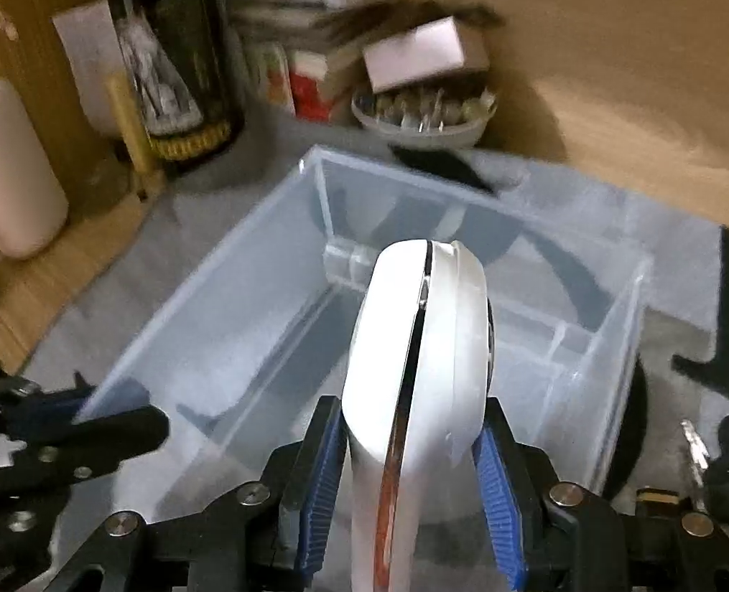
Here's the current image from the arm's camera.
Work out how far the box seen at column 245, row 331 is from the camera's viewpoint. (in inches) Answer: 8.0 in.
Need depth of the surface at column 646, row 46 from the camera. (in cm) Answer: 23.2 cm.
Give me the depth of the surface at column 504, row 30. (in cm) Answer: 28.8 cm.
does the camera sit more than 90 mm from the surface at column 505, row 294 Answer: Yes.
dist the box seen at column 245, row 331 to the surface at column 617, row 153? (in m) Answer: 0.309 m.
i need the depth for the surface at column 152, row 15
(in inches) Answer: 8.1 in.
